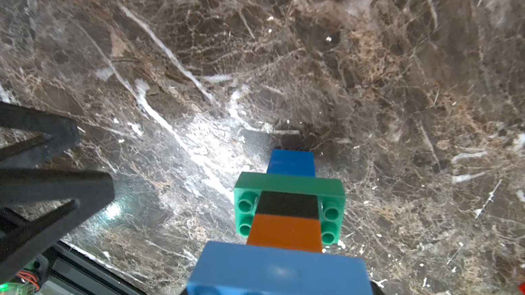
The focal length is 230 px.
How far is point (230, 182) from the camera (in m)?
0.20
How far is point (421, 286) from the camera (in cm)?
22.1
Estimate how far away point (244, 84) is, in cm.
16.6
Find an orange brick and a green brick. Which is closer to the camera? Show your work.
Orange brick: at (284, 232), depth ≈ 10.2 cm
Green brick: at (254, 182), depth ≈ 13.4 cm
Depths: 10.2 < 13.4
Answer: orange brick
